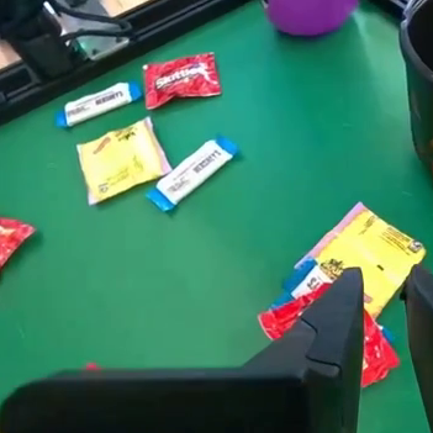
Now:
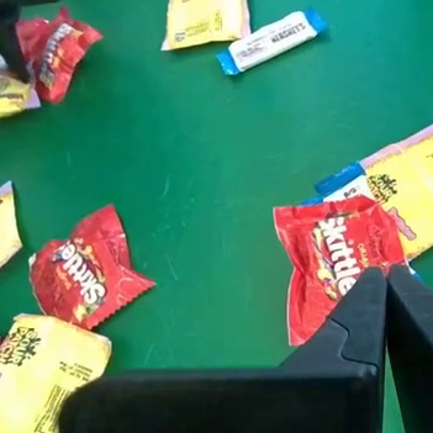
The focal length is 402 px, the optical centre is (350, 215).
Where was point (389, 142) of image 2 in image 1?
[326, 231]
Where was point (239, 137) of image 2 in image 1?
[196, 263]
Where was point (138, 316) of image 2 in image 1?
out of view
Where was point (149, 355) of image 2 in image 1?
out of view
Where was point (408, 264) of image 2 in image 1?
[375, 322]
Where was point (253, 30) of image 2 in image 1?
[173, 165]
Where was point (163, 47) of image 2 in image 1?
[90, 201]
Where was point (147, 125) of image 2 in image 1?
[100, 277]
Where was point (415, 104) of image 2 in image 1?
[333, 195]
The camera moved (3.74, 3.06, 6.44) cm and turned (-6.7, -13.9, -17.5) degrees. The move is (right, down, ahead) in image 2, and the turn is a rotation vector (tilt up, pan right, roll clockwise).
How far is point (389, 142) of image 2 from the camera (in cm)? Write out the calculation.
Same point in image 1: (326, 231)
Lens distortion: small
With the camera's turn undone = (326, 231) rotated by (6.7, 13.9, 17.5) degrees = (426, 191)
Parallax in y = 191 - 142 = 49 px
Pixels from centre = 191 - 215 = -24 px
Depth = (focal length * move down - pixels from centre * move ahead) / parallax = (402 * 3.06 - (-24) * 6.44) / 49 = (1230.12 - (-154.56)) / 49 = 1384.68 / 49 = 28.3 cm
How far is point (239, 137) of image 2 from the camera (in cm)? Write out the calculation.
Same point in image 1: (196, 263)
Lens distortion: small
With the camera's turn undone = (196, 263) rotated by (6.7, 13.9, 17.5) degrees = (299, 184)
Parallax in x = 299 - 239 = 60 px
Pixels from centre = 299 - 350 = -51 px
Depth = (focal length * move right - pixels from centre * move ahead) / parallax = (402 * 3.74 - (-51) * 6.44) / 60 = (1503.48 - (-328.44)) / 60 = 1831.92 / 60 = 30.5 cm
